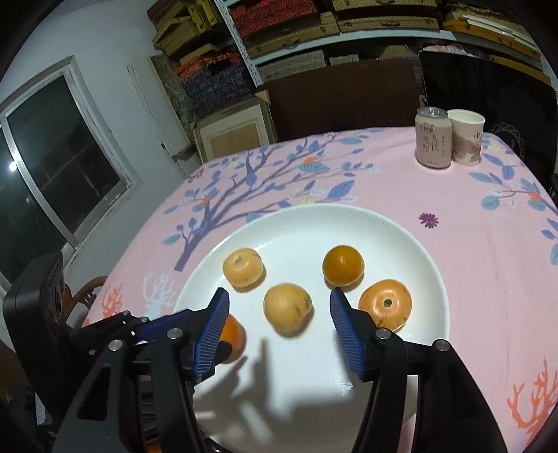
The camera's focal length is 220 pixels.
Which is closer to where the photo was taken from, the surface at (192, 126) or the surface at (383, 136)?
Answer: The surface at (383, 136), it seems.
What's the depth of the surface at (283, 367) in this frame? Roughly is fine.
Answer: Close to 16 cm.
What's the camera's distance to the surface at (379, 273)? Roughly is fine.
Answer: Close to 19 cm.
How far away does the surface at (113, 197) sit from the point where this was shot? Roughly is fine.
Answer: It's roughly 107 cm from the lens.
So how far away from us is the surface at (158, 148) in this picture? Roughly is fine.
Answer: I'd say 122 cm.
